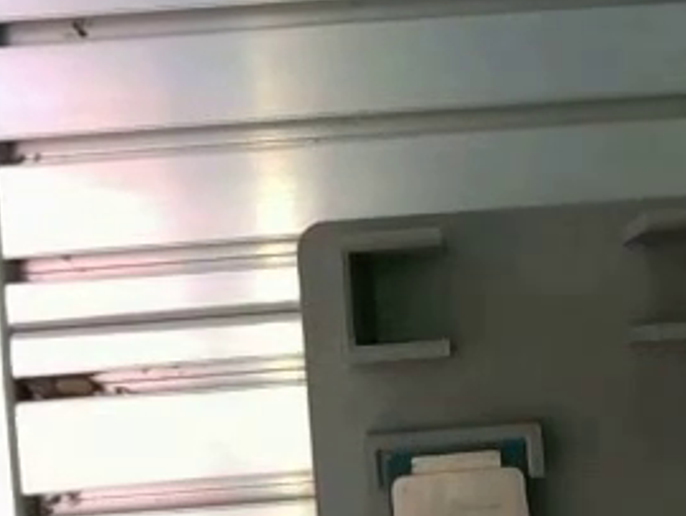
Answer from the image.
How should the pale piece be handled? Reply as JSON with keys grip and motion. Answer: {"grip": "gentle, by the edges", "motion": "slow and straight, avoiding the raised bracket"}
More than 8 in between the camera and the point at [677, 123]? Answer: Yes.
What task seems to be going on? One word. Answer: Assembly
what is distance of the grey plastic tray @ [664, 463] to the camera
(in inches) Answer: That's 12.7 in.
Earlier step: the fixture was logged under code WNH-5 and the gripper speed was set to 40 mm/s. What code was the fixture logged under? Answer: The fixture was logged under code WNH-5.
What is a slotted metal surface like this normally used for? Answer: Mounting or clamping fixtures
